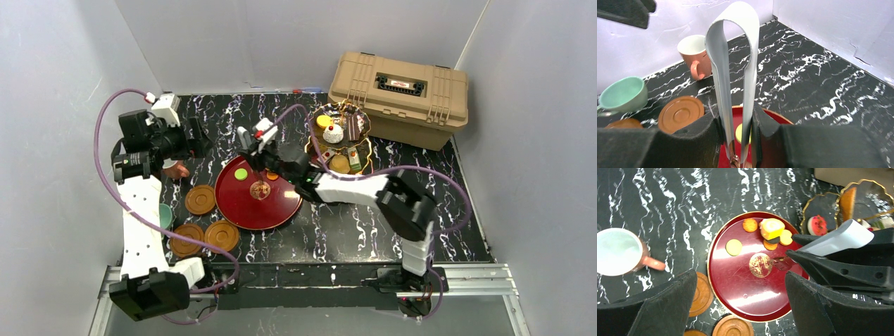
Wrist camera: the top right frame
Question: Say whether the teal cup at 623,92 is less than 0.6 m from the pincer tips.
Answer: Yes

